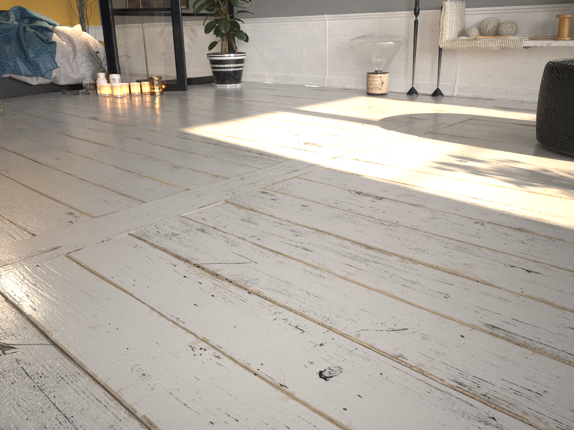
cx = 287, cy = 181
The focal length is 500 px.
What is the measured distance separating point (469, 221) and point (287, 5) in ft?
12.0

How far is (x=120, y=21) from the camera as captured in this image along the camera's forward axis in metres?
4.00

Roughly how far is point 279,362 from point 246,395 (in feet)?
0.27

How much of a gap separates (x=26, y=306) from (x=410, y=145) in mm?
1601

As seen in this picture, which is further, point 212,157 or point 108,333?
point 212,157

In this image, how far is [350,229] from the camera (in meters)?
1.22

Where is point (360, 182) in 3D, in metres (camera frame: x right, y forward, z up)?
(0.24, 1.60, -0.01)

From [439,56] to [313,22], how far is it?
1.27 meters

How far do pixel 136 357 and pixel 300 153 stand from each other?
134 cm

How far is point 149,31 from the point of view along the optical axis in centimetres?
403

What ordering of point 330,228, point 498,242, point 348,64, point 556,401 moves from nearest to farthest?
point 556,401
point 498,242
point 330,228
point 348,64

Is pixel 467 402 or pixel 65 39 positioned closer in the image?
pixel 467 402

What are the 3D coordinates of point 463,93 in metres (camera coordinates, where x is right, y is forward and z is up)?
(1.26, 3.54, 0.63)

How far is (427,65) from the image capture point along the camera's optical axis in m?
3.68

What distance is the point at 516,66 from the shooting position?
10.7 feet

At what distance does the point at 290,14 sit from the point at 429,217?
3.56 metres

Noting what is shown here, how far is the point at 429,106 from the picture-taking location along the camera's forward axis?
10.3 feet

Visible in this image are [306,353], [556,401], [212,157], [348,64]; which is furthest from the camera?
[348,64]

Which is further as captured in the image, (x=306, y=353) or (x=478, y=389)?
(x=306, y=353)

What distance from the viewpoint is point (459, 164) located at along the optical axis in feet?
5.85

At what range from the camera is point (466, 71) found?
3499mm

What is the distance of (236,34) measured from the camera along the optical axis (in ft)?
14.2

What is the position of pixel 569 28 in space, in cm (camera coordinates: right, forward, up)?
(160, 280, 87)
